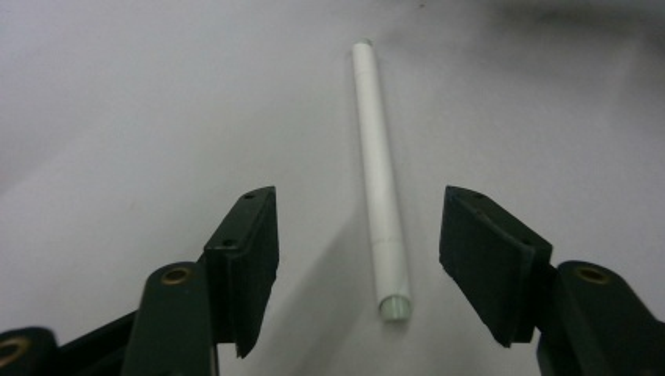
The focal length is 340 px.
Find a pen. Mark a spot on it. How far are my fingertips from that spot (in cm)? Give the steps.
Where the fingertips would meet: at (361, 210), depth ≈ 11.4 cm
Pen: at (378, 180), depth ≈ 15.2 cm
Forward = object depth - fingertip depth = 15.2 - 11.4 = 3.8 cm
Right of the fingertips ≈ 1.1 cm
Down from the fingertips ≈ -1.1 cm
Straight-line distance = sqrt(forward^2 + right^2 + down^2) = sqrt(3.8^2 + 1.1^2 + (-1.1)^2) = 4.1 cm
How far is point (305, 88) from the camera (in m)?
0.185
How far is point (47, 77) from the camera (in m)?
0.192
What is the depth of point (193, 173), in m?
0.160
